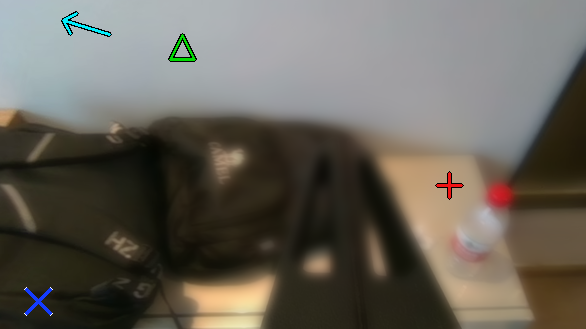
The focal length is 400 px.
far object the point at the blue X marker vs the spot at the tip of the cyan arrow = The spot at the tip of the cyan arrow
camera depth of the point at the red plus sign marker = 0.805 metres
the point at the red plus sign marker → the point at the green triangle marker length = 0.578 metres
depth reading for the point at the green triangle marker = 0.682 metres
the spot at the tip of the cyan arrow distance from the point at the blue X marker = 0.432 metres
